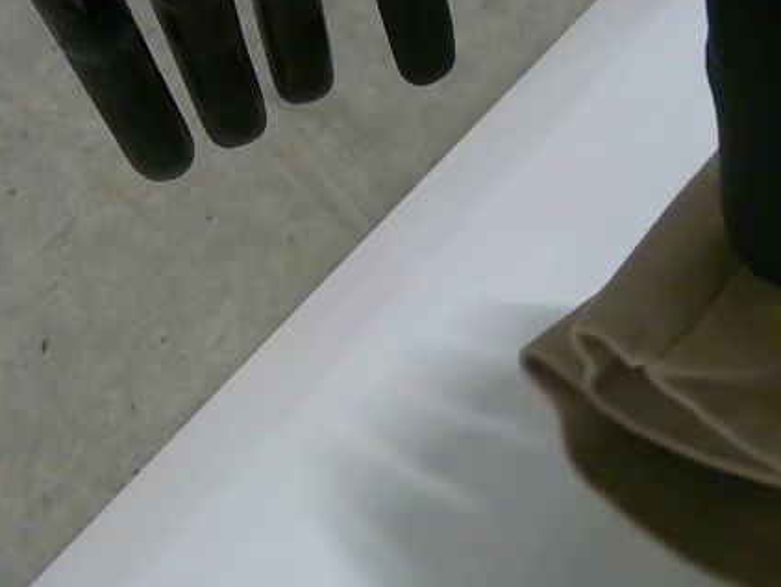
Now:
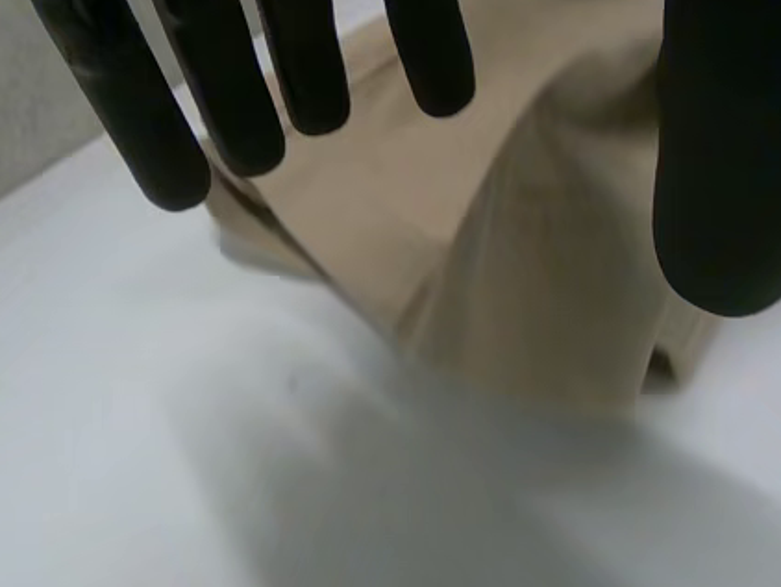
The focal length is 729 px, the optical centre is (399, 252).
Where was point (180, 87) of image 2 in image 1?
[346, 262]
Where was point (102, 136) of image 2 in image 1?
[261, 348]
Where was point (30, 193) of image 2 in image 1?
[183, 448]
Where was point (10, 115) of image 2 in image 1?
[144, 349]
